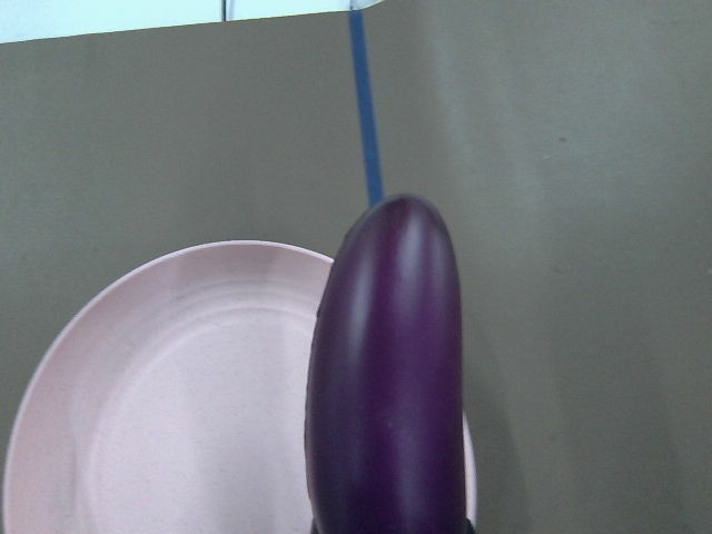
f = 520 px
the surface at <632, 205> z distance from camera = 30 centimetres
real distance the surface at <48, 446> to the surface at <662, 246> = 35 centimetres
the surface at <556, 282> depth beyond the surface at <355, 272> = 14 centimetres
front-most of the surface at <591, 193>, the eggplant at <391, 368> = The eggplant at <391, 368>
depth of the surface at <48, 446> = 26 centimetres
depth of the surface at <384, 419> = 12 centimetres
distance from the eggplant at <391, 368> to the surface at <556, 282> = 19 centimetres
